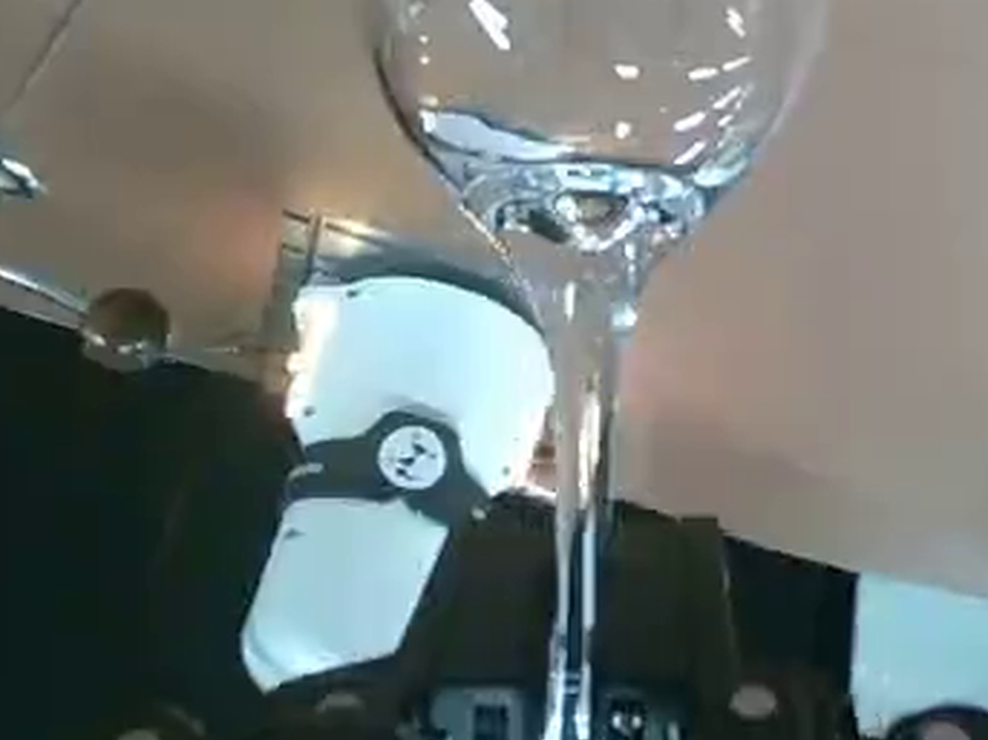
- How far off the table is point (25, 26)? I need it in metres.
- Its height is 0.000 m.
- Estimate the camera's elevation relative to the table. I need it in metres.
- It's 0.360 m up.
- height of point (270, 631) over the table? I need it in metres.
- Its height is 0.221 m.
